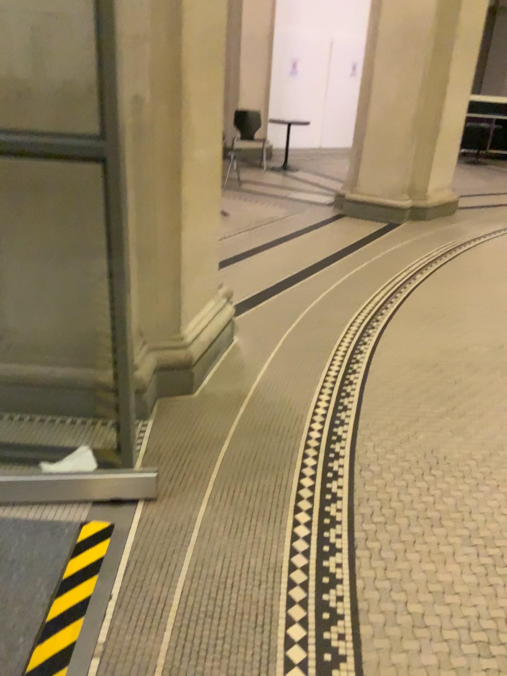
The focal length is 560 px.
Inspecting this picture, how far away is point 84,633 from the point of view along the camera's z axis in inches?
57.9

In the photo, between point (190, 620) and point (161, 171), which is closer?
point (190, 620)

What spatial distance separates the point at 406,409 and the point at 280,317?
3.79 ft

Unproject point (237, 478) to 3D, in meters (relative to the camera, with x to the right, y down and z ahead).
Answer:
(-0.05, 0.55, 2.08)

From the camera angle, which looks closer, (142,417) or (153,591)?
(153,591)

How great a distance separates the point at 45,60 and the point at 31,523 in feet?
5.08

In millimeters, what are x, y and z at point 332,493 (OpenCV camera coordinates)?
(292, 594, 2039)

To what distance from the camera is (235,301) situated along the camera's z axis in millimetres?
3680

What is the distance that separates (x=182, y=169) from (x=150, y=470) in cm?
125

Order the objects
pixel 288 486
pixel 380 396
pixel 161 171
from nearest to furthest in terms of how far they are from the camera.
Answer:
pixel 288 486 < pixel 161 171 < pixel 380 396

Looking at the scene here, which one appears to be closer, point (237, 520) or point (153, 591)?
point (153, 591)

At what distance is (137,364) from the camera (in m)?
2.16

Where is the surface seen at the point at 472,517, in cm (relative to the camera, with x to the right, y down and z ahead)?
(77, 65, 196)

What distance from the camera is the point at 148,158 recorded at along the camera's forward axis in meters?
2.22

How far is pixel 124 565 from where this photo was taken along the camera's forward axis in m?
1.68

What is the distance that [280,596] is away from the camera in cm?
162

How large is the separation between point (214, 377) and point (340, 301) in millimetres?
1398

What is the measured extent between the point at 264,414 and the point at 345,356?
772 millimetres

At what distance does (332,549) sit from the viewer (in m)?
1.79

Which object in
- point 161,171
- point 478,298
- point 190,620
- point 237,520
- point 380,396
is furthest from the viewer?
point 478,298

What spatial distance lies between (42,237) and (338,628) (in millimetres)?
1705

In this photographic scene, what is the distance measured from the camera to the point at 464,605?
1628 mm

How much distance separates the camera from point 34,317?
231 cm
